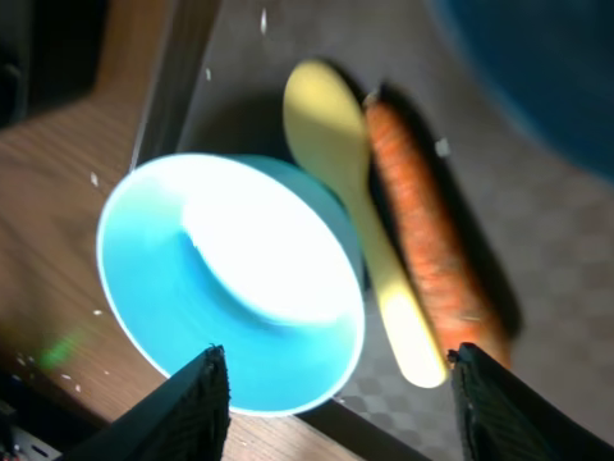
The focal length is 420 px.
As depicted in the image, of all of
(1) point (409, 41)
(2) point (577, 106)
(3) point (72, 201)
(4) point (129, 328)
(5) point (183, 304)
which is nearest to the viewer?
(2) point (577, 106)

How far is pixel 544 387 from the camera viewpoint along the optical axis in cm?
18.8

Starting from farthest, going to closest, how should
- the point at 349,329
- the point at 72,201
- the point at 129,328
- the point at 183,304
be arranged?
the point at 72,201 > the point at 183,304 > the point at 129,328 > the point at 349,329

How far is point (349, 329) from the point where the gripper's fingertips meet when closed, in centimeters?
8.2

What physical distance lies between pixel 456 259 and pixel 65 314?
26.5 cm

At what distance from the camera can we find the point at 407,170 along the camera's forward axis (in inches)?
6.22

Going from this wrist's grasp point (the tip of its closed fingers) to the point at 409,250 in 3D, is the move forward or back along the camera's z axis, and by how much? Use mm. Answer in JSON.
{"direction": "forward", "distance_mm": 69}

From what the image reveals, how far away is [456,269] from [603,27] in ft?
0.32

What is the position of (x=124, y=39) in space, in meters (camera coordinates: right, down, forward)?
(-0.084, -0.089, 0.196)

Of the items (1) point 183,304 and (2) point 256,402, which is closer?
(2) point 256,402

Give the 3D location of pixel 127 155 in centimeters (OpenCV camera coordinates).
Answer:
(-9.4, -3.9, 22.3)

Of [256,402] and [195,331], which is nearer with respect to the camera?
[256,402]

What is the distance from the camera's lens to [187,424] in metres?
0.08

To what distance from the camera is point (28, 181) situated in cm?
25.6

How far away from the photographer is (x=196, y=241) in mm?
225

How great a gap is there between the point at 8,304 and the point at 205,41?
0.839 ft

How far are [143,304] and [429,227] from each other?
139 mm

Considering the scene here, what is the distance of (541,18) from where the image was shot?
5.20 inches

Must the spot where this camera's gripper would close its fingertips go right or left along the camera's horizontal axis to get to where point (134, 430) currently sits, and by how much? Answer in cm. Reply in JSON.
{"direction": "left", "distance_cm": 3.1}

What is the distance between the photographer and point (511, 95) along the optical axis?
114 mm

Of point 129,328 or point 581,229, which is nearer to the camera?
point 581,229

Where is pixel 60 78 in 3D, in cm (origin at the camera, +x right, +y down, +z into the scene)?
(-10.7, -6.6, 18.7)

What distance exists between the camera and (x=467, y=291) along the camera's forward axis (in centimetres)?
16.2

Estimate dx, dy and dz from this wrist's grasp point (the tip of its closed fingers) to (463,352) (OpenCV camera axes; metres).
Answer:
(0.026, -0.009, -0.012)

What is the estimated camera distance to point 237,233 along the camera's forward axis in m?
0.21

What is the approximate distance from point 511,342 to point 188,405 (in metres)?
0.16

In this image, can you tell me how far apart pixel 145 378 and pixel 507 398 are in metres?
0.28
